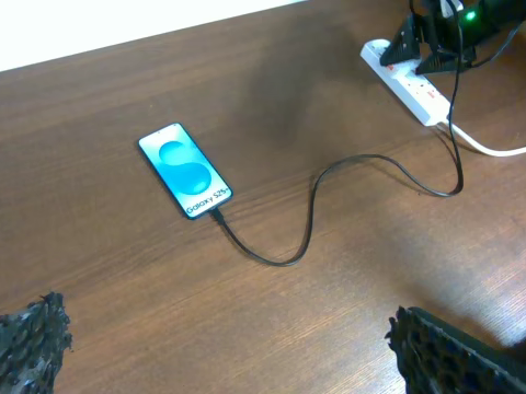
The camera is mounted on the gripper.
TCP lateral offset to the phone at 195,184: 2 inches left
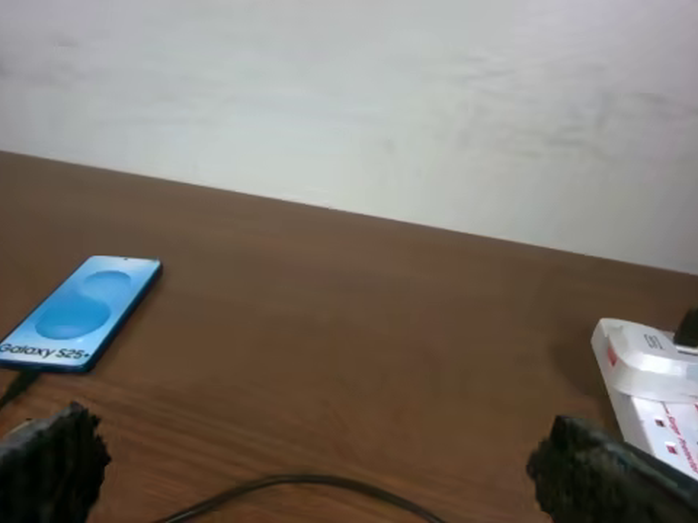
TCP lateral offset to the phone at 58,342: 8 inches left
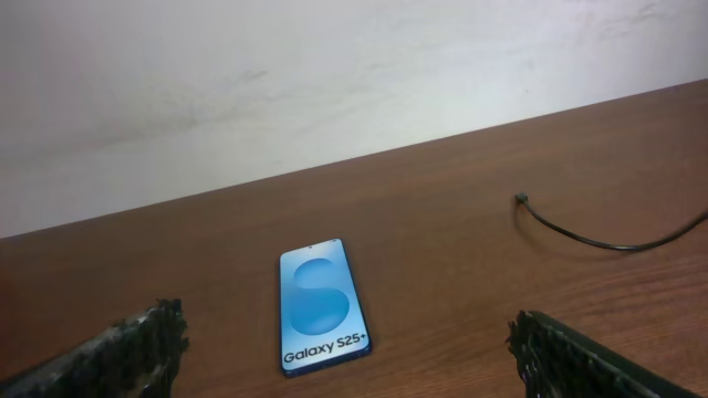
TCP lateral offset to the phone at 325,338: 1 inch left
